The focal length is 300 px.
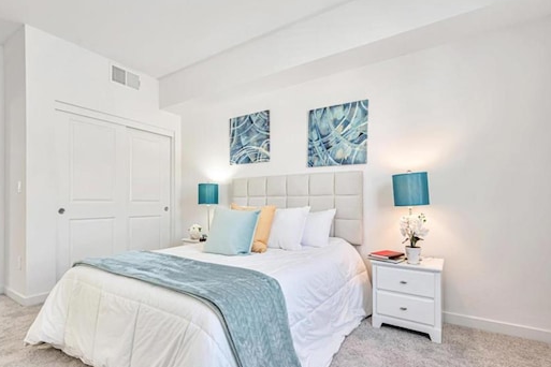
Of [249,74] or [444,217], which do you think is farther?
[249,74]

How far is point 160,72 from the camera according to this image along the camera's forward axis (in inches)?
158

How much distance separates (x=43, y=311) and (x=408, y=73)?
11.4 feet

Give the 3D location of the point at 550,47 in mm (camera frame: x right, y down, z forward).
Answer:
(2016, -992, 2367)

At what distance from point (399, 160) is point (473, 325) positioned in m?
1.52

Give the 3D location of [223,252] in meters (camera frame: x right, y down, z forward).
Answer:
(-0.43, 0.57, 2.41)

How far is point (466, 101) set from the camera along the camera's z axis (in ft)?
8.59

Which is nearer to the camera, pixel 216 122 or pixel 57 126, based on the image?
pixel 57 126

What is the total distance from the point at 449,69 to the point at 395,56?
0.46 metres

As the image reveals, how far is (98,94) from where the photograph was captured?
11.6 ft

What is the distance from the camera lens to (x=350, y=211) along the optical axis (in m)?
3.01

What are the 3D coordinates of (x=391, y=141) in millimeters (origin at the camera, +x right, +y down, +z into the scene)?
(1089, -394, 2921)

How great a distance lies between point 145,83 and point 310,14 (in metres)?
2.46

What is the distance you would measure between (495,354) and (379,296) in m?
0.79

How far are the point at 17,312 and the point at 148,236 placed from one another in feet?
5.47

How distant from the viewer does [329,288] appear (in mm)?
2147

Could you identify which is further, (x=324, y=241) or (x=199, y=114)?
(x=199, y=114)

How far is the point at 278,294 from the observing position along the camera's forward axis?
162 cm

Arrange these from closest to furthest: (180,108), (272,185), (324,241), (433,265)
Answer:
(433,265)
(324,241)
(272,185)
(180,108)

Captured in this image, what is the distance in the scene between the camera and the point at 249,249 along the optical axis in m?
2.49

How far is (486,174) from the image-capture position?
2.51 meters

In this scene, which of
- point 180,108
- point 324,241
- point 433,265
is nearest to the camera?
point 433,265

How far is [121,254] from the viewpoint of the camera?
7.24ft
